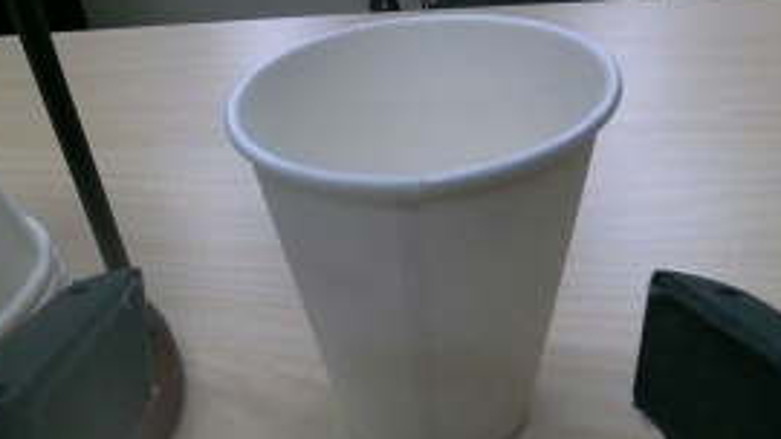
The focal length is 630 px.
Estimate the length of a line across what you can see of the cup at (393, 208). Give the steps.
True size ≈ 9.3 cm
Endpoints: (339, 394), (450, 14)
Apparent size = √((450 - 339)² + (394 - 14)²) = 396 px
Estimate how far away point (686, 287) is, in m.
0.083
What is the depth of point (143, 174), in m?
0.301
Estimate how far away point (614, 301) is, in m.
0.194
